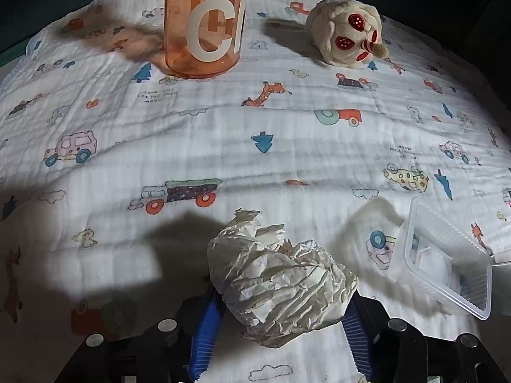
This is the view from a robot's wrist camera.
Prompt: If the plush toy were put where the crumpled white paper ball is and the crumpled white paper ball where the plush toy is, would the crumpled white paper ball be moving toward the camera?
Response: no

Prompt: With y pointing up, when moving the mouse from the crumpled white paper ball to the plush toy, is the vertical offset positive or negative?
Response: positive

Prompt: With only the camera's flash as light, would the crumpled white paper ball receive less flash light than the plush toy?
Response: no

